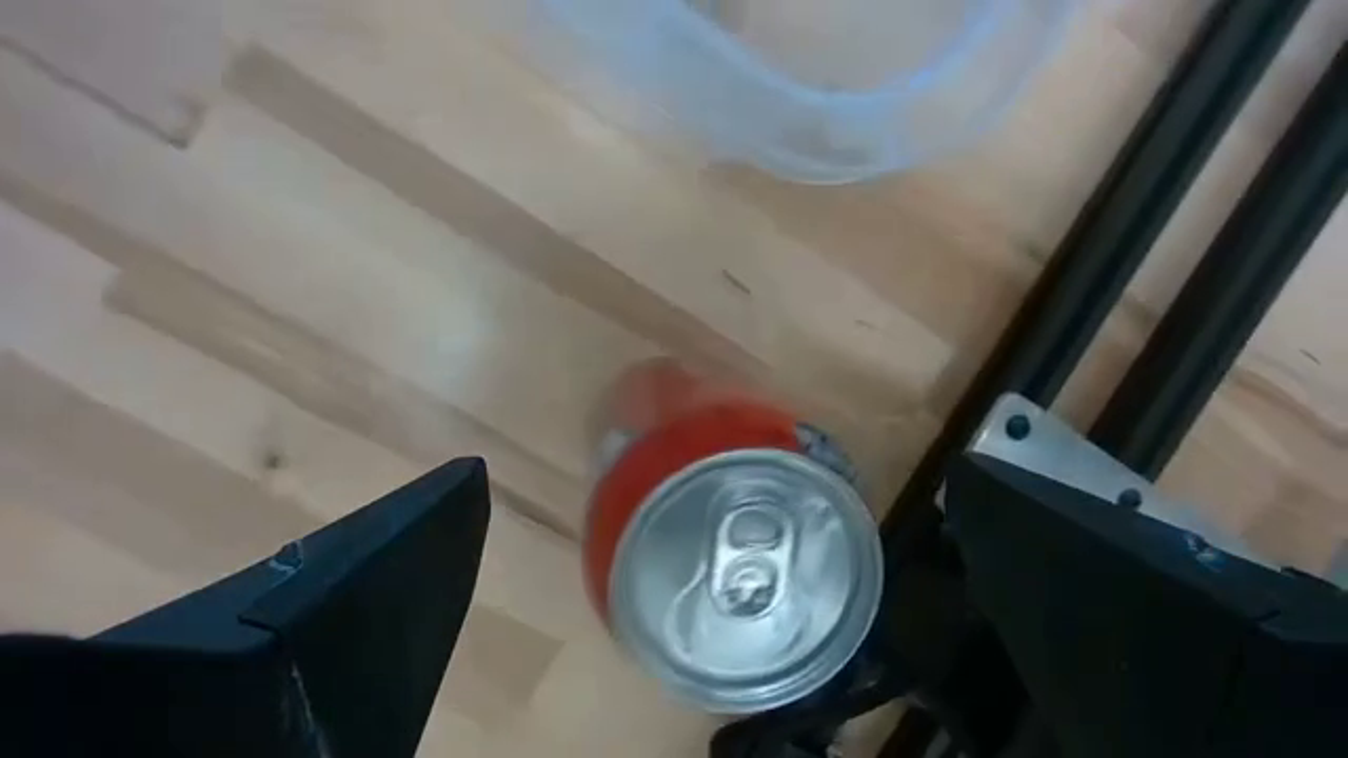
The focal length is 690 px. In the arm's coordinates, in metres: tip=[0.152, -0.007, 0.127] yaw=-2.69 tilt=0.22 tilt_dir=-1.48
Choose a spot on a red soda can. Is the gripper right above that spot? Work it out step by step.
Red soda can: pixel (736, 559)
Spot straight below the gripper: (715, 457)
Gap right in the image ≈ 0.004 m
Gap up in the image ≈ -0.020 m
Image right, in the arm's axes = (cos(yaw), sin(yaw)) = (cos(-2.69), sin(-2.69)) = (-0.900, -0.436)
Image up, in the arm's axes = (-sin(yaw), cos(yaw)) = (0.436, -0.900)
Move = gap right × image right + gap up × image up = 0.004 × (-0.900, -0.436) + (-0.020) × (0.436, -0.900) = (-0.012, 0.016) m
Target = tip + move = (0.152, -0.007) + (-0.012, 0.016) = (0.140, 0.009) m
Distance to move = √((-0.012)² + 0.016²) = 0.02000 m
Lined up (within 0.02 m)? 0.02000 ≥ 0.02, so no
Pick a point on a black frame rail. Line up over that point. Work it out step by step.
Black frame rail: pixel (1231, 281)
Spot straight below the gripper: (715, 457)
Gap right in the image ≈ 0.209 m
Gap up in the image ≈ 0.033 m
Image right, in the arm's axes = (cos(yaw), sin(yaw)) = (cos(-2.69), sin(-2.69)) = (-0.900, -0.436)
Image up, in the arm's axes = (-sin(yaw), cos(yaw)) = (0.436, -0.900)
Move = gap right × image right + gap up × image up = 0.209 × (-0.900, -0.436) + 0.033 × (0.436, -0.900) = (-0.174, -0.121) m
Target = tip + move = (0.152, -0.007) + (-0.174, -0.121) = (-0.022, -0.128) m
Distance to move = √((-0.174)² + (-0.121)²) = 0.212 m
Lined up before moving (within 0.02 m)? 0.212 ≥ 0.02, so no
